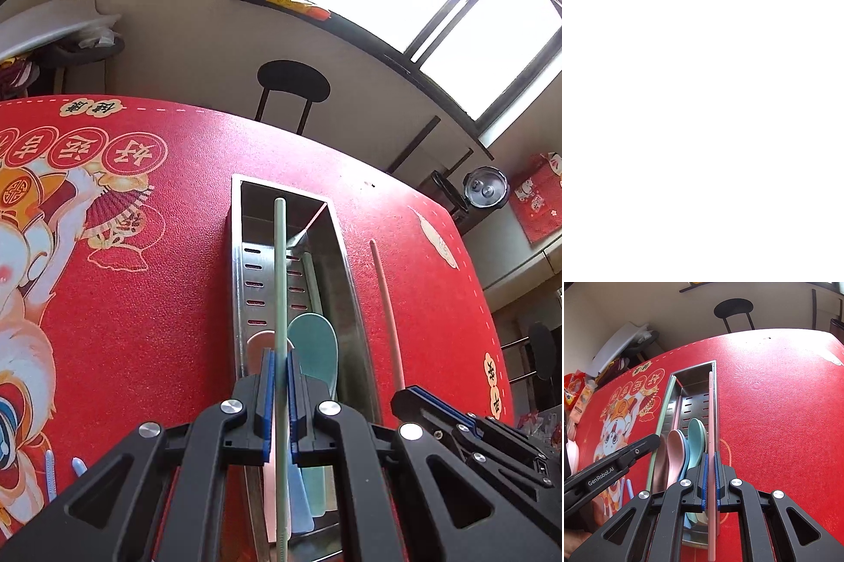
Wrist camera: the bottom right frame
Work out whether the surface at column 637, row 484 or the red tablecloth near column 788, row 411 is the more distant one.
the surface at column 637, row 484
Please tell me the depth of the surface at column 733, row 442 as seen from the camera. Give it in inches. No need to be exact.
7 in
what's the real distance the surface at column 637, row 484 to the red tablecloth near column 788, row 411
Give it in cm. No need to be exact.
30 cm
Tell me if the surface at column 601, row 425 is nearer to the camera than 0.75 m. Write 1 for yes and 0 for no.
1
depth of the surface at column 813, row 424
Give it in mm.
150 mm
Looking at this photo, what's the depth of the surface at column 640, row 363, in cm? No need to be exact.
95 cm
